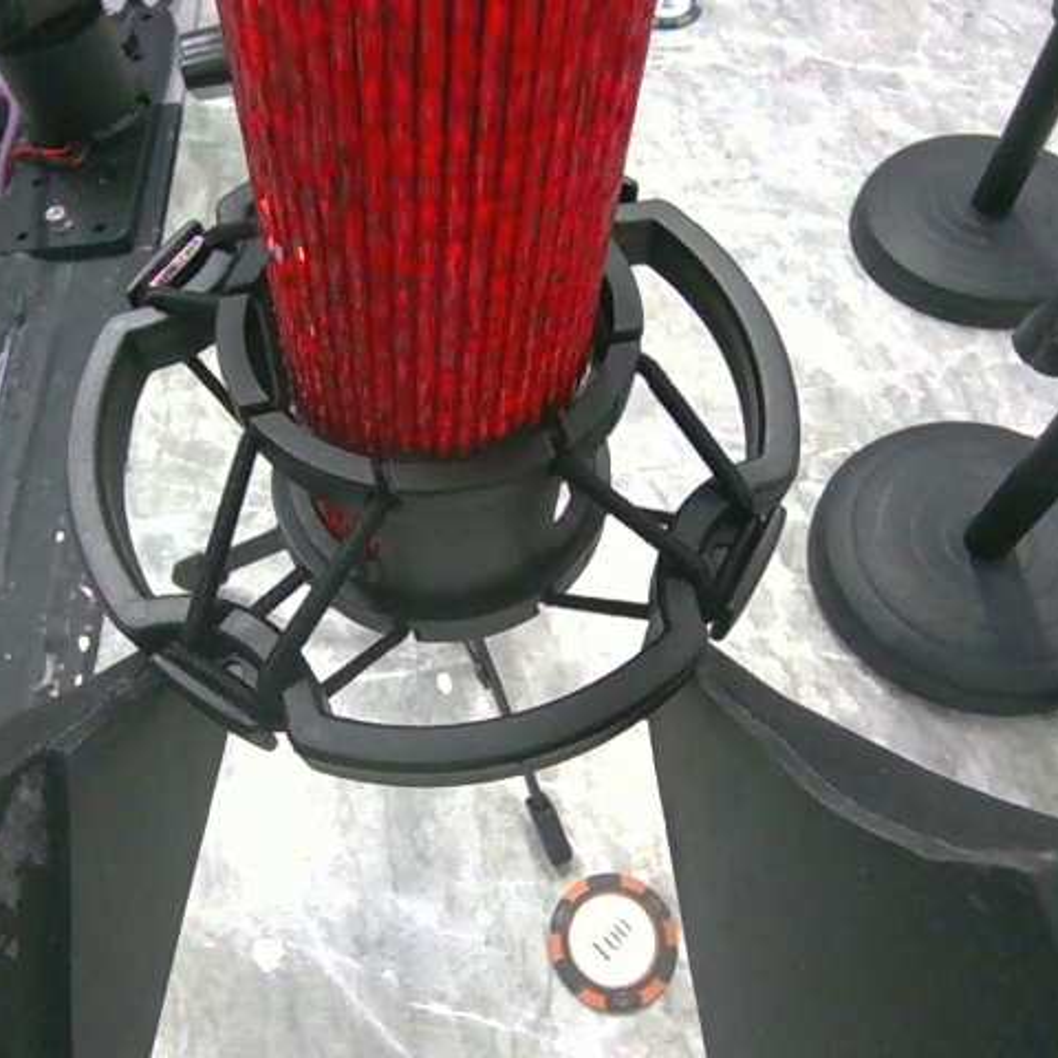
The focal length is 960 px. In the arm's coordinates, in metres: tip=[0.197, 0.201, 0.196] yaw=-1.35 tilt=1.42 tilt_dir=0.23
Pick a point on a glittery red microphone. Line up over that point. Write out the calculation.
Glittery red microphone: pixel (435, 111)
Going straight down, the gripper lands at: (432, 644)
Offset right in the picture: about 0.011 m
Offset up in the picture: about 0.005 m
Picture right, in the arm's axes = (cos(yaw), sin(yaw)) = (cos(-1.35), sin(-1.35)) = (0.219, -0.976)
Picture up, in the arm's axes = (-sin(yaw), cos(yaw)) = (0.976, 0.219)
Move = offset right * picture right + offset up * picture up = 0.011 * (0.219, -0.976) + 0.005 * (0.976, 0.219) = (0.007, -0.010) m
New position = tip + move = (0.197, 0.201) + (0.007, -0.010) = (0.204, 0.191) m
Length of the move = sqrt(0.007^2 + (-0.010)^2) = 0.012 m
Already lined up (within 0.02 m)? 0.012 < 0.02, so yes
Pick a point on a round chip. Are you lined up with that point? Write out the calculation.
Round chip: pixel (611, 924)
Going straight down, the gripper lands at: (432, 644)
Offset right in the picture: about 0.034 m
Offset up in the picture: about -0.013 m
Picture right, in the arm's axes = (cos(yaw), sin(yaw)) = (cos(-1.35), sin(-1.35)) = (0.219, -0.976)
Picture up, in the arm's axes = (-sin(yaw), cos(yaw)) = (0.976, 0.219)
Move = offset right * picture right + offset up * picture up = 0.034 * (0.219, -0.976) + (-0.013) * (0.976, 0.219) = (-0.005, -0.036) m
New position = tip + move = (0.197, 0.201) + (-0.005, -0.036) = (0.192, 0.165) m
Length of the move = sqrt((-0.005)^2 + (-0.036)^2) = 0.036 m
Lined up (within 0.02 m)? 0.036 >= 0.02, so no
